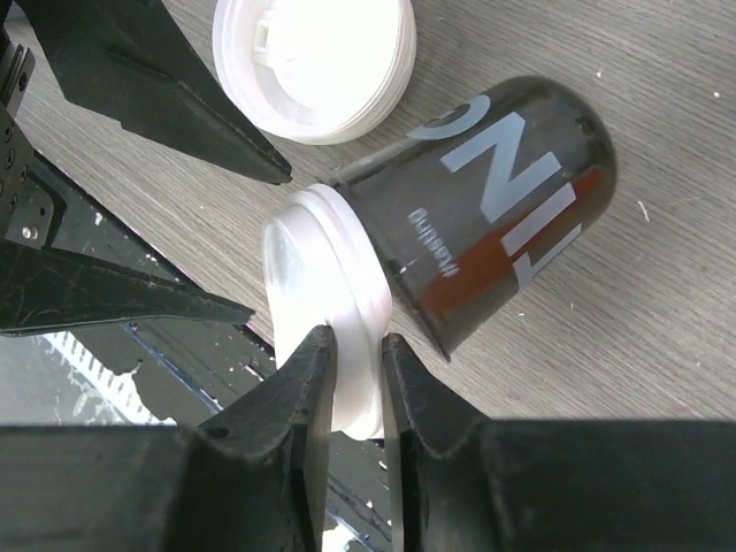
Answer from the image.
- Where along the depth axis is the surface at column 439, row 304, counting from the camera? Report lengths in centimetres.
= 15.4
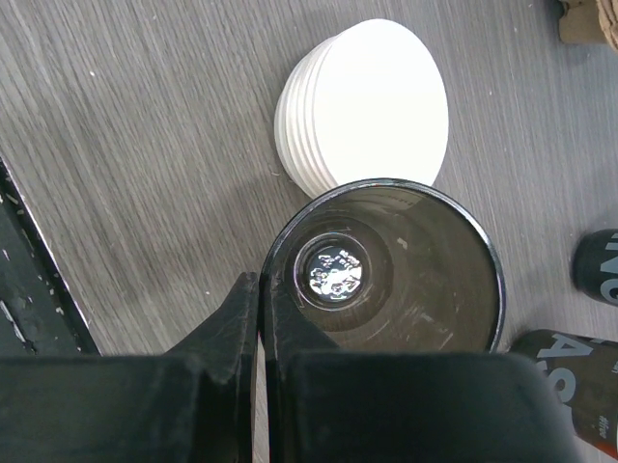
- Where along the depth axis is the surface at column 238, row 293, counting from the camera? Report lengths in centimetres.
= 12.1
